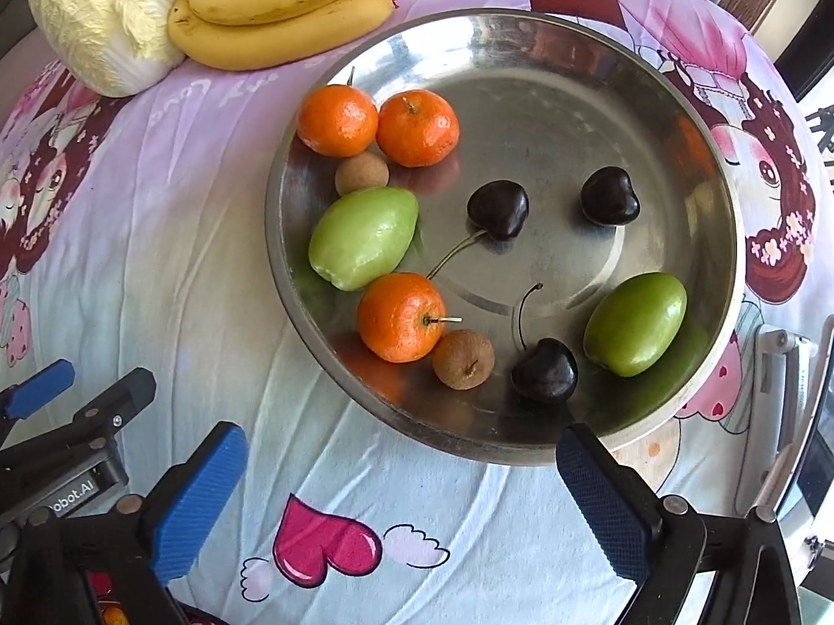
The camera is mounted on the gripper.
- the green fruit seen at (359,241) aperture needed: 3.8 cm
- the cartoon-printed cloth seen at (111,247) or the green fruit seen at (359,241) farther away: the cartoon-printed cloth
